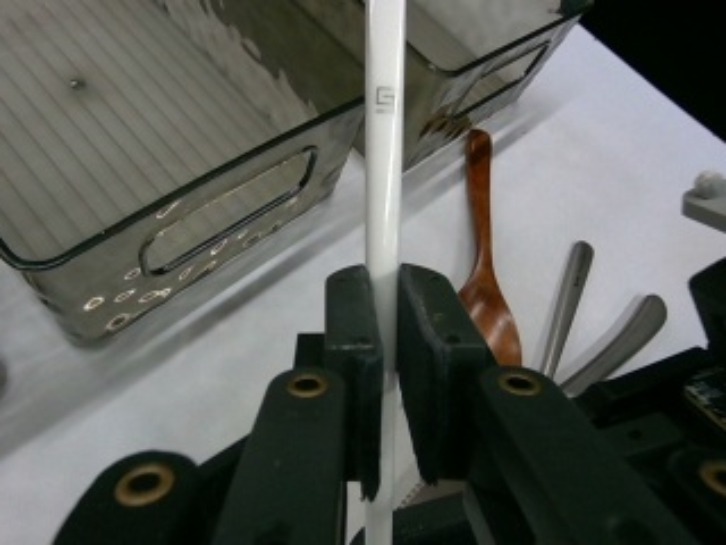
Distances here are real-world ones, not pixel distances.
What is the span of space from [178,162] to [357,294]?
19.8 centimetres

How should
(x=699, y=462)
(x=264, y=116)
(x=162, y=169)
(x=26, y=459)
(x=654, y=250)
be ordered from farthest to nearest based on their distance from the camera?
1. (x=654, y=250)
2. (x=264, y=116)
3. (x=162, y=169)
4. (x=26, y=459)
5. (x=699, y=462)

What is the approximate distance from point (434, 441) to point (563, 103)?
14.21 inches

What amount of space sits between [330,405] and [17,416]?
0.580 ft

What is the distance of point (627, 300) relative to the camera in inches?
11.75

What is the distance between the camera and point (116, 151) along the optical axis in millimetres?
243

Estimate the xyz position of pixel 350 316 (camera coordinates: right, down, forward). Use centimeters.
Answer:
(-0.2, 0.7, 8.1)

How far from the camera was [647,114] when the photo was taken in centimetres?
39.3

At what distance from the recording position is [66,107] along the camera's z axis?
246 millimetres

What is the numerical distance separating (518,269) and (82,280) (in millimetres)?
222

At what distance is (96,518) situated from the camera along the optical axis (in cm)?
4.9

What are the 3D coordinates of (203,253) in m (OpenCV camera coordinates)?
(-0.067, -0.008, 0.204)

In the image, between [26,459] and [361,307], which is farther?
[26,459]

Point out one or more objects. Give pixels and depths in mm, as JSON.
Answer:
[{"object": "white spoon", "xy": [384, 171], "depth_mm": 95}, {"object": "brown wooden spoon", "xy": [486, 273], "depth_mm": 259}]

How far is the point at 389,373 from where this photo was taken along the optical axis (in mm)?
94

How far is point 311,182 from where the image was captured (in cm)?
23.0

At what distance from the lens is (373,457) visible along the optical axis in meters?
0.076

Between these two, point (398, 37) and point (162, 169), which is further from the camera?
point (162, 169)
